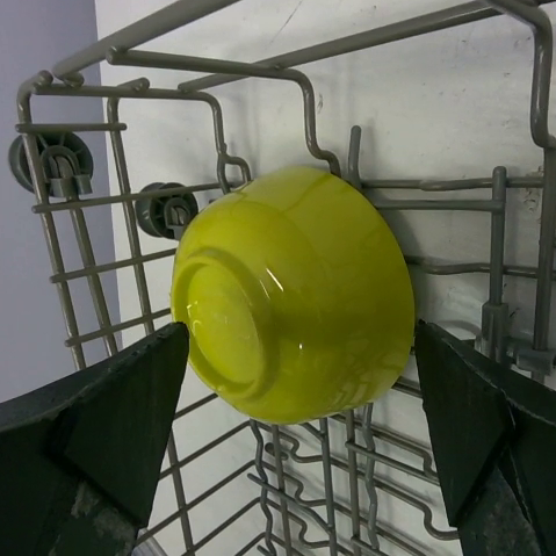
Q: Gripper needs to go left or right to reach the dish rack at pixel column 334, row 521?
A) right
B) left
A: A
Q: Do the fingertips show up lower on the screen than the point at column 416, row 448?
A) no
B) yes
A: A
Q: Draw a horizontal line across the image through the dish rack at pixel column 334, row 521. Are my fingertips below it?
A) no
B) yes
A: A
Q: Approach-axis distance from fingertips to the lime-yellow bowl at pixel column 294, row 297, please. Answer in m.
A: 0.012 metres
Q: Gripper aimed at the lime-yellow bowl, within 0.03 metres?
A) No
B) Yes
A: B
